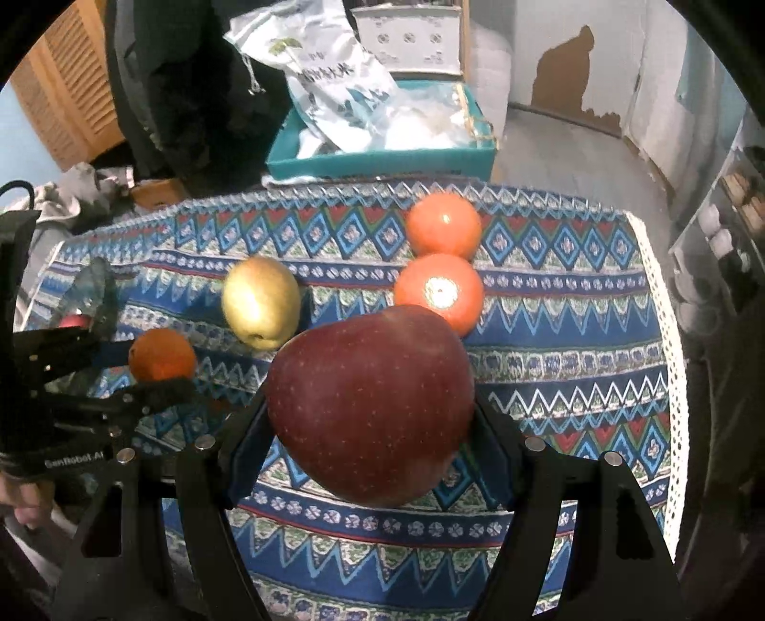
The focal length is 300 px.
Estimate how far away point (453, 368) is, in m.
0.081
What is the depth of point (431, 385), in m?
0.075
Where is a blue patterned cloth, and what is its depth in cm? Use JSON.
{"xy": [564, 347], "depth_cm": 20.9}
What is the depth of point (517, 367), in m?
0.212
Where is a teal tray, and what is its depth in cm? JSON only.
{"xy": [474, 160], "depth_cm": 37.0}
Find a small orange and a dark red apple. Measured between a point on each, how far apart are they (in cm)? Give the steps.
Small orange: at (442, 283), depth ≈ 19.6 cm
Dark red apple: at (370, 397), depth ≈ 7.1 cm
Offset in the image plane ≈ 6.3 cm
Depth offset = 19.6 - 7.1 = 12.5 cm
Straight-line distance = √(offset in the image plane² + depth offset²) = √(6.3² + 12.5²) = 14.0 cm
